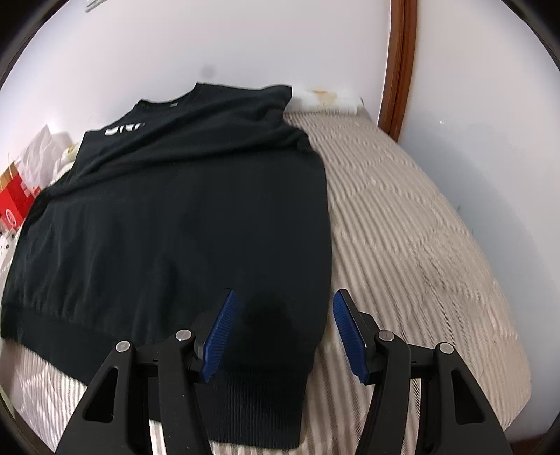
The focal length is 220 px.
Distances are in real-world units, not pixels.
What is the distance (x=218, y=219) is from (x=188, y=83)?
462 mm

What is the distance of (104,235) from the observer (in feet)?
0.593

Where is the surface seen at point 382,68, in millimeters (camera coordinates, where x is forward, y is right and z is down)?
(421, 283, -473)

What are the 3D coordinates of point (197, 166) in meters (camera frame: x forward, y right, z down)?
(0.272, -0.116, -0.096)

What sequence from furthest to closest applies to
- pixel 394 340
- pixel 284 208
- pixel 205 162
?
pixel 205 162
pixel 284 208
pixel 394 340

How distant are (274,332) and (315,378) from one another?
1.86 inches

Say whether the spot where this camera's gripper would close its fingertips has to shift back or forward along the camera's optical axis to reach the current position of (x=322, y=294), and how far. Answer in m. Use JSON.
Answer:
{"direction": "forward", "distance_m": 0.037}

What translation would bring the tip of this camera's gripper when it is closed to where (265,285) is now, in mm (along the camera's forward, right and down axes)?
(44, -14, 4)

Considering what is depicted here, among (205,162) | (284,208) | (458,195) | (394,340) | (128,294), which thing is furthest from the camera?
(458,195)

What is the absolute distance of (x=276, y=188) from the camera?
0.779 feet

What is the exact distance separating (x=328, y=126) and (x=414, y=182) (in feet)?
0.658

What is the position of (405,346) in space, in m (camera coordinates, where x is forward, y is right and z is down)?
(0.064, 0.046, 0.041)

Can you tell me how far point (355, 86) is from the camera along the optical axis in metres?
0.462

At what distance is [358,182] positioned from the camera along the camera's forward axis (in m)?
0.249

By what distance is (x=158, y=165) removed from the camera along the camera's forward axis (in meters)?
0.279

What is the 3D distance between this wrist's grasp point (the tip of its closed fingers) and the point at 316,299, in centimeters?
4.5

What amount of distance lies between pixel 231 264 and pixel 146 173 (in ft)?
0.706

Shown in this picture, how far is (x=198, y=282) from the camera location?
16.8 cm

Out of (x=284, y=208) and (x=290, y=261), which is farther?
(x=284, y=208)

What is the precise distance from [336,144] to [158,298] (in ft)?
1.053

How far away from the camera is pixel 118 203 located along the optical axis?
22.0 cm

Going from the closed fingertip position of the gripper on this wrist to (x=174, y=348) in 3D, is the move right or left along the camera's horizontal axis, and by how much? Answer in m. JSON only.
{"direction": "left", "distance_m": 0.041}

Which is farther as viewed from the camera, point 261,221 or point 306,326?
point 261,221

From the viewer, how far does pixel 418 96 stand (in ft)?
1.266

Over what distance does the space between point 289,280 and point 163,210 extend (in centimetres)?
15.7

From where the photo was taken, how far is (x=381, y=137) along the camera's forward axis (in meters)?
0.355

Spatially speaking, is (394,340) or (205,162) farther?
(205,162)
